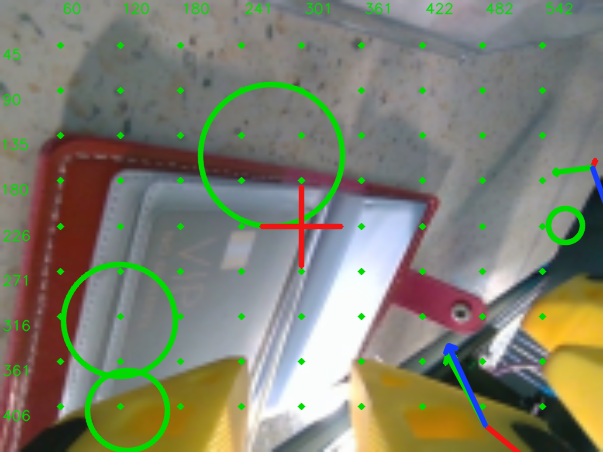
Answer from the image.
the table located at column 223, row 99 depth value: 9.0 centimeters
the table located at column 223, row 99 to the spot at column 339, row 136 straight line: 4.4 centimeters
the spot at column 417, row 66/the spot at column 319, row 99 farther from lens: the spot at column 417, row 66
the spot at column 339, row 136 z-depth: 12.3 centimeters
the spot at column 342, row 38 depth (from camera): 10.6 centimeters
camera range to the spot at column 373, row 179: 14.8 centimeters
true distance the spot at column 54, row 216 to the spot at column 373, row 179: 10.5 centimeters
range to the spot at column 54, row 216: 7.0 centimeters
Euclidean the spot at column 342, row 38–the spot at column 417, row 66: 4.0 centimeters
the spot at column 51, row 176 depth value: 6.7 centimeters
